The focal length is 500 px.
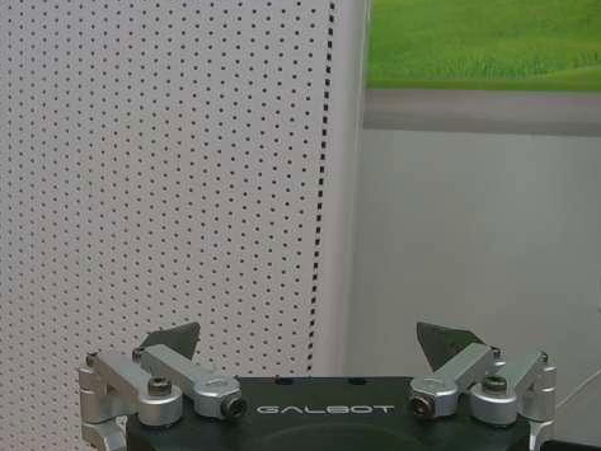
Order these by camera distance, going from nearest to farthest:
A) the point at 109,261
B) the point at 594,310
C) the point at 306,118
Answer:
the point at 306,118 < the point at 109,261 < the point at 594,310

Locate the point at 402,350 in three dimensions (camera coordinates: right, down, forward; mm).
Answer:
(222, 273, 1106)

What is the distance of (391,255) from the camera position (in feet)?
3.568

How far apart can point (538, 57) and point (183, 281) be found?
2.691 ft

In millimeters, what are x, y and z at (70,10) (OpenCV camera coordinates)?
(-283, -264, 599)

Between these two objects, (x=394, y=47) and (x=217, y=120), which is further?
(x=394, y=47)

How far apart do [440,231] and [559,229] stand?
0.231 m

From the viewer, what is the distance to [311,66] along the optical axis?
0.555 m

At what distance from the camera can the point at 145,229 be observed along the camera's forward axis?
2.012 ft

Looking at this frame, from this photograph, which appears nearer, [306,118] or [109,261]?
[306,118]

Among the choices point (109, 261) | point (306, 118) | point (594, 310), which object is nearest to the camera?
point (306, 118)

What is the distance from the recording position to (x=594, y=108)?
0.980 metres

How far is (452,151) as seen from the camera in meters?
1.039

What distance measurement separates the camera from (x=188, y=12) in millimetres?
572

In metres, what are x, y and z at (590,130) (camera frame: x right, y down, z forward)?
(0.564, -0.186, 0.986)

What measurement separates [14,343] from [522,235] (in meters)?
0.929

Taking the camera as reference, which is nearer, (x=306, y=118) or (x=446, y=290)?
(x=306, y=118)

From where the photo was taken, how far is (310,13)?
54.9 centimetres

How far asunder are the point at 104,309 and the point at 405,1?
0.829 metres

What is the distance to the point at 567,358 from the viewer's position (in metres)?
1.041

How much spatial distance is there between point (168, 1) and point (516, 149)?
29.23 inches

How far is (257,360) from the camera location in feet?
1.985

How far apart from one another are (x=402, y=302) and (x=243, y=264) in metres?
0.590
